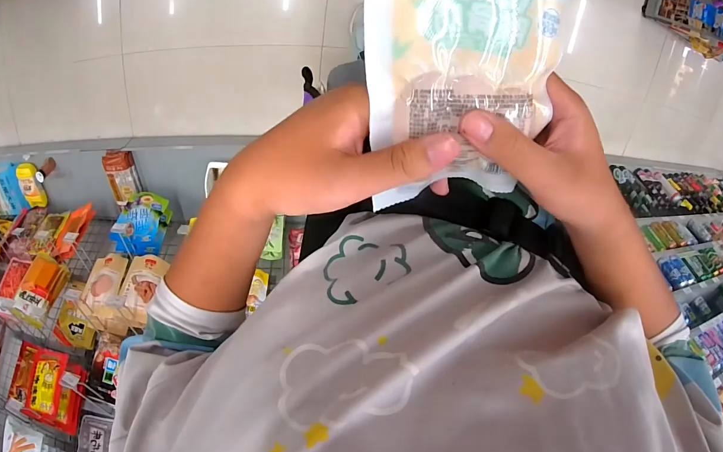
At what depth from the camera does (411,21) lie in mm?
153

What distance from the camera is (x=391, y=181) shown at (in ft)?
0.62

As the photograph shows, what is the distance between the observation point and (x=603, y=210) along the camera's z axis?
7.82 inches

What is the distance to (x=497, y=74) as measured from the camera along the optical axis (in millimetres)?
168

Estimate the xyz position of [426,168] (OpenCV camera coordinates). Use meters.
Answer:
(0.033, -0.029, 0.181)

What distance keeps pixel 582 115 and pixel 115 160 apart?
1479 mm

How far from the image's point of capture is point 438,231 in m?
0.27

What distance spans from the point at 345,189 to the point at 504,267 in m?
0.13

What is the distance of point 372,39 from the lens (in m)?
0.16

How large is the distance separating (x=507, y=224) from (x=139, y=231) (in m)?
1.23

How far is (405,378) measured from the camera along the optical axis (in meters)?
0.18

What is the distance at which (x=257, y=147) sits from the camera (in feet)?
0.74

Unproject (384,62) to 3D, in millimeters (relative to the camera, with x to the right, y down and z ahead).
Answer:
(9, -79, 165)

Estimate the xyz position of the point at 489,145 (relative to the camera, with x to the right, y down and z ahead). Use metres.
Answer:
(0.066, -0.041, 0.176)

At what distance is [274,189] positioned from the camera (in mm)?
211
